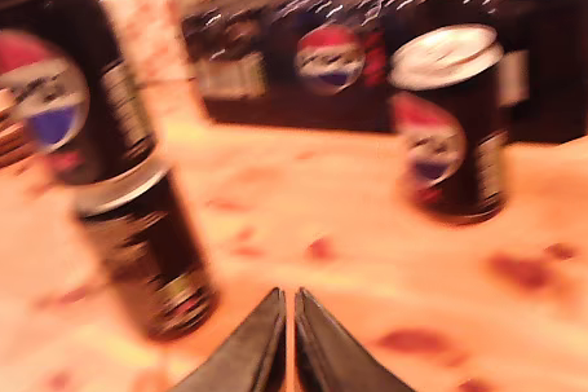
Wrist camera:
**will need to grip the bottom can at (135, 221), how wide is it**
2.1 in

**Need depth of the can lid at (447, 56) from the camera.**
13.7 in

